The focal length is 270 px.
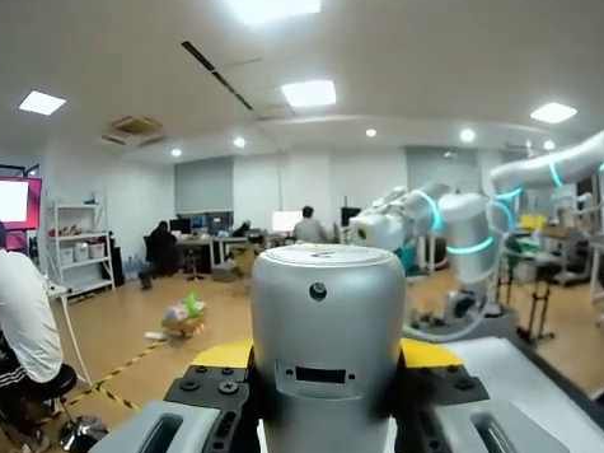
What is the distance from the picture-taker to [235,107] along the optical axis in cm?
333.5

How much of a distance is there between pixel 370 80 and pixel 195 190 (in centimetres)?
417.9

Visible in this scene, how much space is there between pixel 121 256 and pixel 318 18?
492.4 centimetres

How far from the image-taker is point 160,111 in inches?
120.50

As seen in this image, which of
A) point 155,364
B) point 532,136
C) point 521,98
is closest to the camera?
point 155,364

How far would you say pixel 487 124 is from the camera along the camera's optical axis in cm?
347.6

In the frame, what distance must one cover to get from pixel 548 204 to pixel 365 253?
210.02 inches

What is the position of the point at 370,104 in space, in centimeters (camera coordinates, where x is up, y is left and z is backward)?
(168.8, -91.6, -337.3)

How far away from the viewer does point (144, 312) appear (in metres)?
2.92

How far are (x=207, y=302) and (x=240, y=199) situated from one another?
238.6 centimetres

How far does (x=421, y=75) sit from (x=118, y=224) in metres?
5.37

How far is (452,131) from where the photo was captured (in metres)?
3.96

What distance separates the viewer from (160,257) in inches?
193.98

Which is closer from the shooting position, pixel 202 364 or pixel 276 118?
pixel 202 364

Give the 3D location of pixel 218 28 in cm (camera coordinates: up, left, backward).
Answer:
(156.9, 72.4, -165.8)

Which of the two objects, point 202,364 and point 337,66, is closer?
point 202,364

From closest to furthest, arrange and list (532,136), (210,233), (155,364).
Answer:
1. (155,364)
2. (532,136)
3. (210,233)

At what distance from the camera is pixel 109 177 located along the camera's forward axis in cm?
405.4

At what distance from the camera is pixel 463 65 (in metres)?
2.07

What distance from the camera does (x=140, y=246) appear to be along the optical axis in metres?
4.77

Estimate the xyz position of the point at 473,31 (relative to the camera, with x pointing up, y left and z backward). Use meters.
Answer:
(1.683, -1.393, -1.479)

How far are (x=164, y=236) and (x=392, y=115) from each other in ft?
15.39

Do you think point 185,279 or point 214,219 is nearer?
point 185,279
